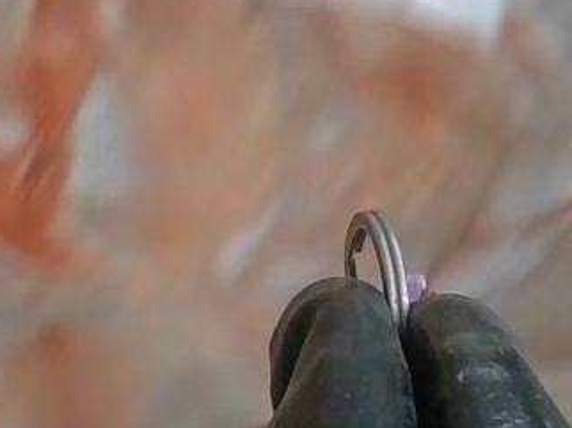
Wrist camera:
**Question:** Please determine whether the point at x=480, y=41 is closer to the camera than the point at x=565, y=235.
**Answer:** Yes

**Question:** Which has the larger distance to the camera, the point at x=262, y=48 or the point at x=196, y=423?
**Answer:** The point at x=196, y=423

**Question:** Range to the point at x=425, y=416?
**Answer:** Approx. 6.8 cm

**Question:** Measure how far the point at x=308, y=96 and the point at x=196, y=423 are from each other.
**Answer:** Approx. 12.0 cm

